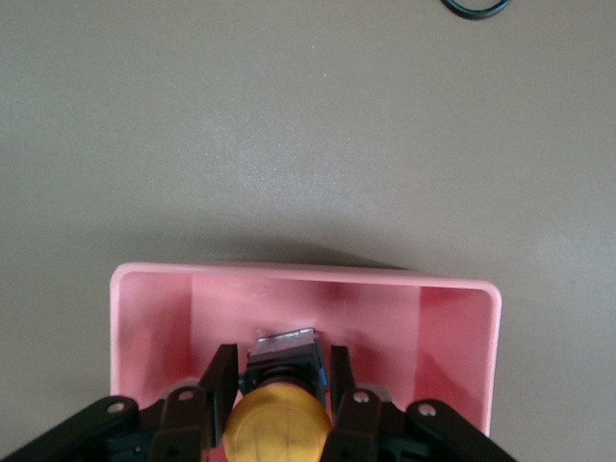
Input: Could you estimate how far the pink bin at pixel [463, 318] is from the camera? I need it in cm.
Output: 16.1 cm
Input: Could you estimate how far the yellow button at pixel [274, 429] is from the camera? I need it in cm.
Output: 12.6 cm
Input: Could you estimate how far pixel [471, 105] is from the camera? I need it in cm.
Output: 20.3 cm
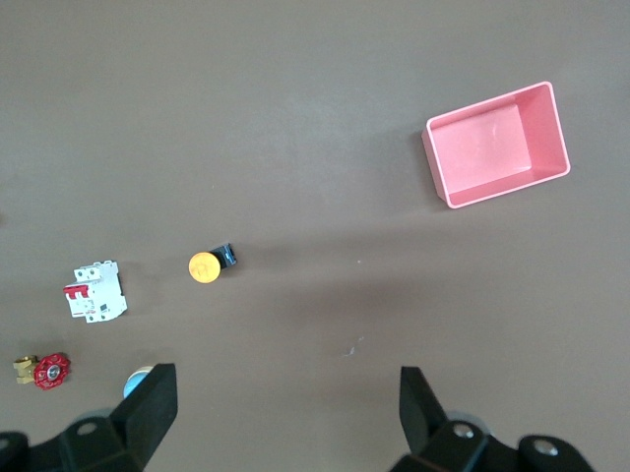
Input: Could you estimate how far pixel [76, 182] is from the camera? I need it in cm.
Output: 54.1 cm
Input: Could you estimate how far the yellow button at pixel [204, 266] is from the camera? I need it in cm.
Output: 47.0 cm
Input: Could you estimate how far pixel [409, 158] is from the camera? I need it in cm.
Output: 51.2 cm
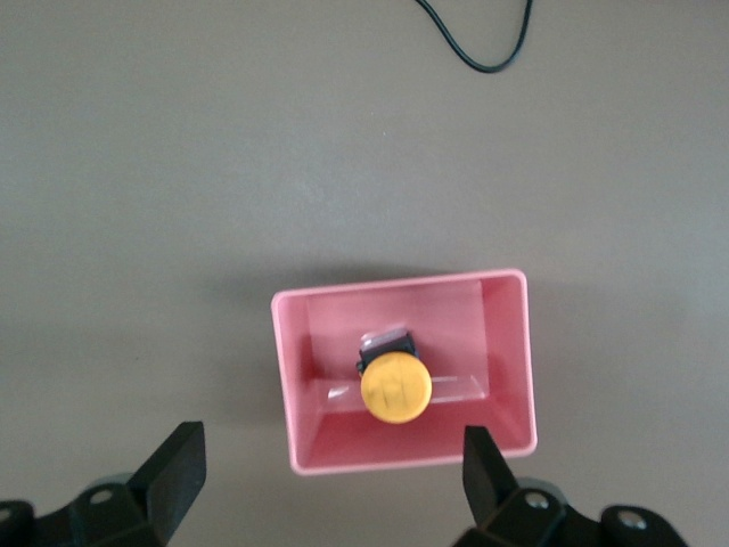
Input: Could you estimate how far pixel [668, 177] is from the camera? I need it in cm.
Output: 31.1 cm
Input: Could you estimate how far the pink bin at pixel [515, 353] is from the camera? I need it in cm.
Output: 26.5 cm
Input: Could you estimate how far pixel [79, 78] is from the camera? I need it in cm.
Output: 30.6 cm
